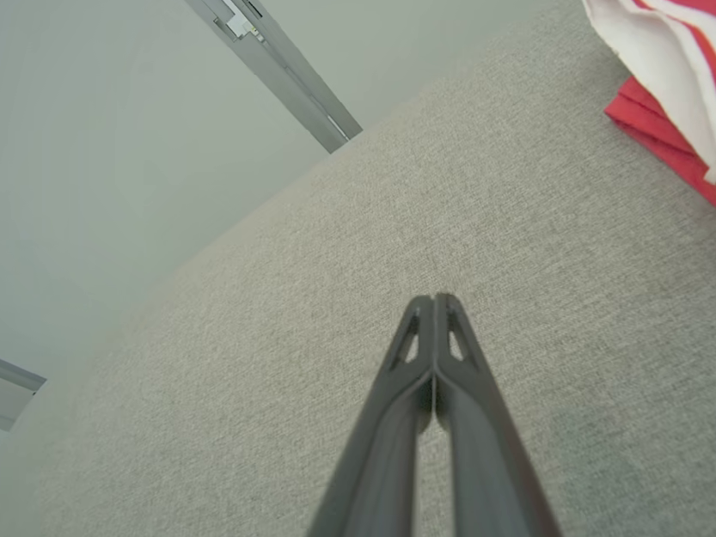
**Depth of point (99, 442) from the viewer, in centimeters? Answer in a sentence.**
Along the camera's viewing axis, point (99, 442) is 34.8 centimeters out.

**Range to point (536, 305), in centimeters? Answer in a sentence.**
The z-distance from the camera to point (536, 305) is 16.0 centimeters.

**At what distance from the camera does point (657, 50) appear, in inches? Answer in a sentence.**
The estimated depth of point (657, 50) from the camera is 5.8 inches.

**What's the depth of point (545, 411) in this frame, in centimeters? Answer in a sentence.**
Point (545, 411) sits 13.7 centimeters from the camera.

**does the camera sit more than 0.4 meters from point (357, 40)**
Yes.

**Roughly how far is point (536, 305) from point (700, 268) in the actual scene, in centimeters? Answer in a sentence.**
The estimated distance from point (700, 268) to point (536, 305) is 5.7 centimeters.

